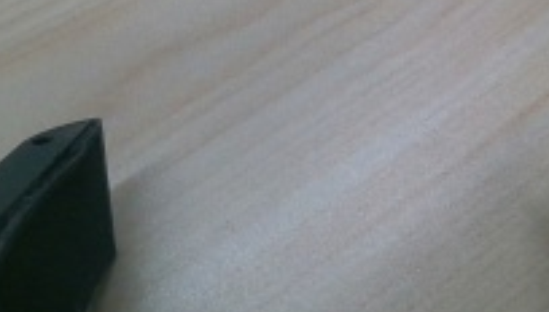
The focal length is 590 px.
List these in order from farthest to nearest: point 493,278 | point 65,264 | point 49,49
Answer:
point 49,49 → point 493,278 → point 65,264

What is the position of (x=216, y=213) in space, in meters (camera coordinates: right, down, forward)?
(-0.011, 0.010, 0.109)

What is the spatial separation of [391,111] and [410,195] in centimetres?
1.8

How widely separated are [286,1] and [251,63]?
18mm

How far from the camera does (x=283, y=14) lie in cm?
12.7

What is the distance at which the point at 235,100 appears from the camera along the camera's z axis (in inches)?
4.66

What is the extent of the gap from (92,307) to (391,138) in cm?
6.3

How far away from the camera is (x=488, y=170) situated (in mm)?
111

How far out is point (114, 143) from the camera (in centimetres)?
11.5

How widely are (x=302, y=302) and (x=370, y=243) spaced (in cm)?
1.6

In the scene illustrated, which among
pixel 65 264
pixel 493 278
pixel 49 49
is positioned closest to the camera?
pixel 65 264

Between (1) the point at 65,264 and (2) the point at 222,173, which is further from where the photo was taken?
(2) the point at 222,173

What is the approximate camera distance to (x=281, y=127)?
0.116 metres

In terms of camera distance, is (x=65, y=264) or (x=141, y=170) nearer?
(x=65, y=264)

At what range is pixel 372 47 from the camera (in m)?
0.123

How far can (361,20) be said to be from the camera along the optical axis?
4.97 inches

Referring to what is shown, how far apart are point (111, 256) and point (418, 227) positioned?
55 mm

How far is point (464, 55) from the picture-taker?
0.401 feet

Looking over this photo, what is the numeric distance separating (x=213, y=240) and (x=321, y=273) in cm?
2.0

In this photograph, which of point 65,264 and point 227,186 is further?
point 227,186

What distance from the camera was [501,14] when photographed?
127 millimetres

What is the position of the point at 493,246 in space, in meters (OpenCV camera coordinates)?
(0.039, 0.016, 0.105)

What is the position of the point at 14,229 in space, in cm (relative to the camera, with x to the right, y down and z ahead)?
(-2.9, 0.8, 6.7)
